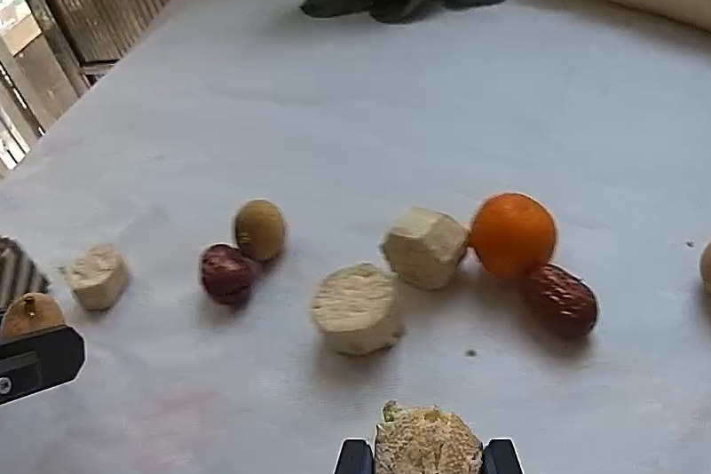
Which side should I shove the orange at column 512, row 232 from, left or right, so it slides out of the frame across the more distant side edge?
Right.
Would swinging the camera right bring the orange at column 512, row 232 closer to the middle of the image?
Yes.
